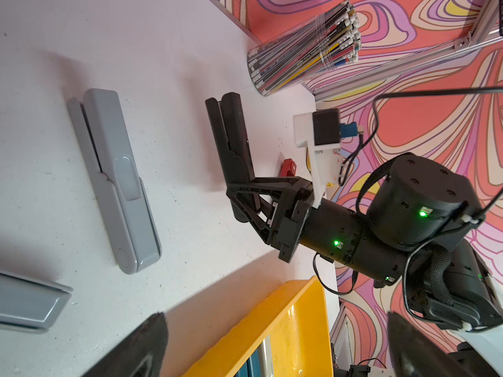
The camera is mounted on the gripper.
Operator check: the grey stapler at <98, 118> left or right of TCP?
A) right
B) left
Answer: B)
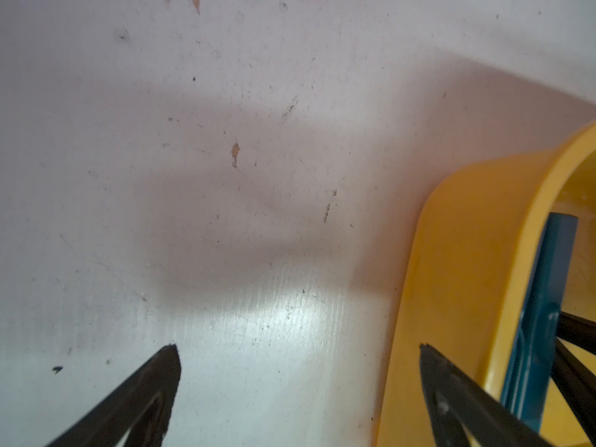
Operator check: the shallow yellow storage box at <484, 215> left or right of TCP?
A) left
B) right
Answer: B)
